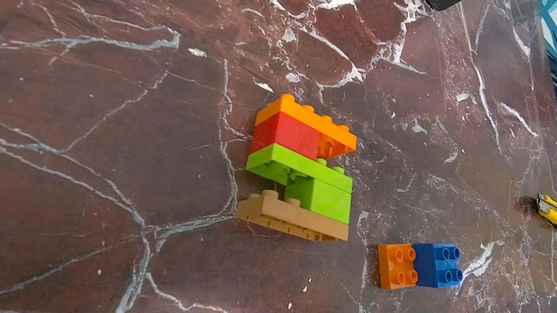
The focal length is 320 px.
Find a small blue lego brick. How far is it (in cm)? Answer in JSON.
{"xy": [439, 273], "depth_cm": 25.1}
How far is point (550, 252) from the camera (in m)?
0.46
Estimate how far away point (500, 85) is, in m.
0.46
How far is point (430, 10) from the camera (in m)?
0.38
